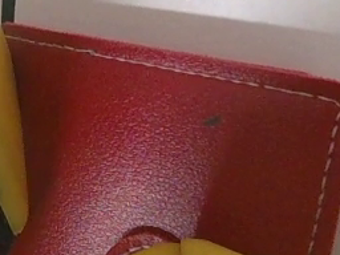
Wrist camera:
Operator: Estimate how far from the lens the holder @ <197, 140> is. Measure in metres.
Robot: About 0.10 m.
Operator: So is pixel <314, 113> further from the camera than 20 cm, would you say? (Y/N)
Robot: N.
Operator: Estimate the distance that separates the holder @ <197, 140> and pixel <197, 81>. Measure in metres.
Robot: About 0.01 m.
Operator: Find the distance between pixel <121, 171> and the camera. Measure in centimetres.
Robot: About 10 cm.
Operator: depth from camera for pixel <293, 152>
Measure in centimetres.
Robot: About 9 cm.
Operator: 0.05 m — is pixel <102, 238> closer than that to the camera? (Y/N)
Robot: N.
